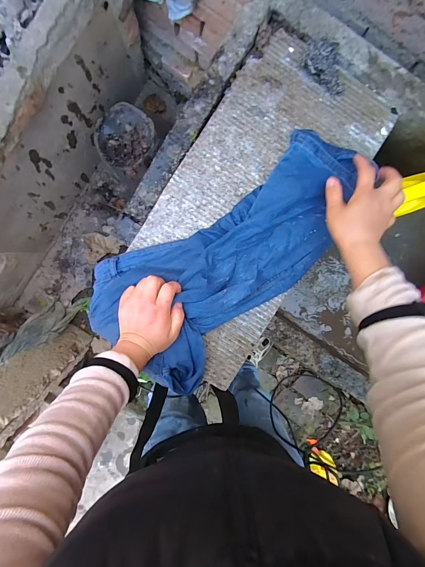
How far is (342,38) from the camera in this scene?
1.594 ft

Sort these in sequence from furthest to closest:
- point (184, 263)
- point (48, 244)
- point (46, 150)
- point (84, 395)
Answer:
point (48, 244) > point (46, 150) > point (184, 263) > point (84, 395)

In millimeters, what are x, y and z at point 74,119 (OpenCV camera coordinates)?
(-422, -499, 869)

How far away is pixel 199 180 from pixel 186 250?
12.7 cm

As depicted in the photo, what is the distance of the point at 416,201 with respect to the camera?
1.736ft

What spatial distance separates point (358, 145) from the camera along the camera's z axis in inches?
20.13

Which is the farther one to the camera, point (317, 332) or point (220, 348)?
point (317, 332)

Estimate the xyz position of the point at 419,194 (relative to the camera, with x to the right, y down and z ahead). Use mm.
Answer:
(375, -161, 515)

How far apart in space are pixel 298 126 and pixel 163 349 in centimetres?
45.3

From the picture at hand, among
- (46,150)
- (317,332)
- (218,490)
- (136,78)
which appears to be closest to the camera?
(218,490)

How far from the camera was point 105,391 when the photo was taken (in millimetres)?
349

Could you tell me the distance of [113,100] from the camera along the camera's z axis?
3.243ft

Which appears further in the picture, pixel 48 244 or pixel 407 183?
pixel 48 244

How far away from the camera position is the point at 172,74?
3.377 feet

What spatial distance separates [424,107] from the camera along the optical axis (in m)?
0.49

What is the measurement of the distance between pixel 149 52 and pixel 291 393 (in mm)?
1439

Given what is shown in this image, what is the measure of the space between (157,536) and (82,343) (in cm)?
115.6

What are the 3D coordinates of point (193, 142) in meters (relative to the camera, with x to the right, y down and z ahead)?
(-0.034, -0.246, 0.498)

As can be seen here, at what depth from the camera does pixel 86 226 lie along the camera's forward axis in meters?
1.25

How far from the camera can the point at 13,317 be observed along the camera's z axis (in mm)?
1117

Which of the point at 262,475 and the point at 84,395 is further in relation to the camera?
the point at 84,395

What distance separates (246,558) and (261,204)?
0.44 m

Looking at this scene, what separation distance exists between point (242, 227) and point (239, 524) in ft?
1.28
